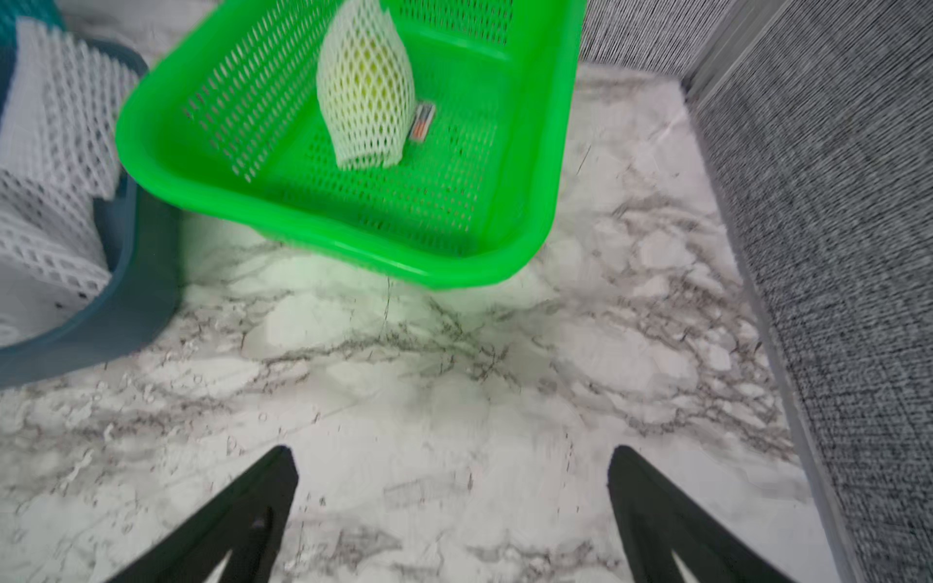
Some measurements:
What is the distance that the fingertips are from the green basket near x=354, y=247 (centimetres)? Around 12.1 centimetres, I'd say.
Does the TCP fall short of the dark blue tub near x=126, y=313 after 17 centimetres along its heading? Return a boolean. false
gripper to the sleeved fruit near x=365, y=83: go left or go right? I'm going with left.
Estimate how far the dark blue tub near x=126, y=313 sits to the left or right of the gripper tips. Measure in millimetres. It's 199 millimetres left.
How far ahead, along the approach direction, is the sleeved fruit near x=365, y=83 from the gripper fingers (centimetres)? 24.3 centimetres from the fingertips.
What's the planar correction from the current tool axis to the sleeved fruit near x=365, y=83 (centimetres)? Go 7.5 centimetres left and 10.5 centimetres up.
